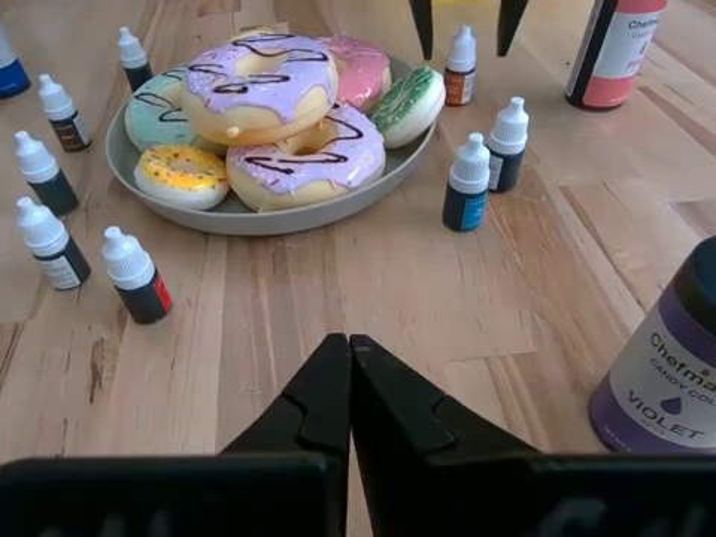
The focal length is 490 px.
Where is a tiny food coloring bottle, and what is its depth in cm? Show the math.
Pixel: (54, 248)
Edge pixels: (20, 198), (78, 285)
Size in the image = √((78 − 20)² + (285 − 198)²) = 105 px
True size ≈ 4.8 cm
Depth = focal length × true size ÷ size in the image = 490 × 4.8 ÷ 105 = 22.4 cm
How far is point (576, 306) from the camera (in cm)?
20.2
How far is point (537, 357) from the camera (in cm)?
18.8
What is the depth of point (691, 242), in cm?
22.0
